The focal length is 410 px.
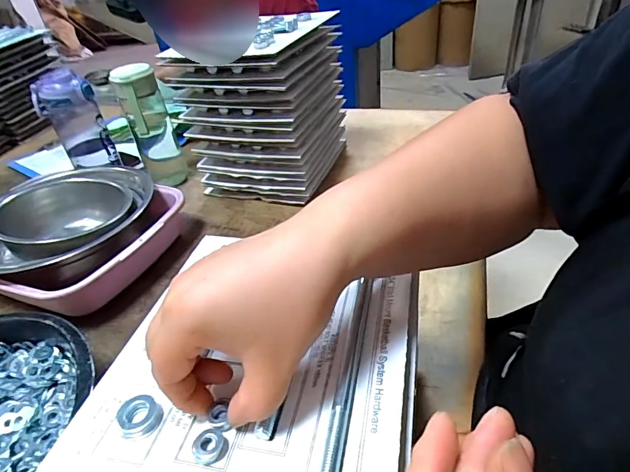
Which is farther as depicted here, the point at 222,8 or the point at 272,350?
the point at 222,8

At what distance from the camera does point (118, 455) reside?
0.23 m

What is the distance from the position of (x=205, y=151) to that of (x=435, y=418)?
1.894ft

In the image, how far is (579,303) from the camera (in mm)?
206

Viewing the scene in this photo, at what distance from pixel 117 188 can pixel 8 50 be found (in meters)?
0.72

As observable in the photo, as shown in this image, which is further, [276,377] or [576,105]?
[576,105]

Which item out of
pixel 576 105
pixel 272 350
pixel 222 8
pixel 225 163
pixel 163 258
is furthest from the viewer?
pixel 222 8

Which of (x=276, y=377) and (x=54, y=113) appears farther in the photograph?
(x=54, y=113)

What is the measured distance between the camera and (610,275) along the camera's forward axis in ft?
0.64

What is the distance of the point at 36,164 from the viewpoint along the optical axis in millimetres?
904

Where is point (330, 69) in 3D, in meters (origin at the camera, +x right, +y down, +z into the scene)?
(0.026, -0.277, 0.681)

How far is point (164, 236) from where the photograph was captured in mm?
556

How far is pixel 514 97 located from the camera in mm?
286

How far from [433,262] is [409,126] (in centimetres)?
62.8

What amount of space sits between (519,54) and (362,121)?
2.09 metres

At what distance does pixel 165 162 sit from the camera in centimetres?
80.5

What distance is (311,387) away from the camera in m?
0.25

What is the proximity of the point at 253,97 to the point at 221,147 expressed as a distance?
0.11 meters

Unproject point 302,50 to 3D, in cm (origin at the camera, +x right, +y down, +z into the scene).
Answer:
(-1.7, -25.6, 56.3)

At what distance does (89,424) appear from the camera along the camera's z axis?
24.0 cm

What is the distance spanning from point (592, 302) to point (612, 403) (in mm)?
48

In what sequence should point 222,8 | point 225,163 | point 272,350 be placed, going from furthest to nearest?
point 222,8, point 225,163, point 272,350

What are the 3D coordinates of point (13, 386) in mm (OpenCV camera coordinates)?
(-286, 143, 388)
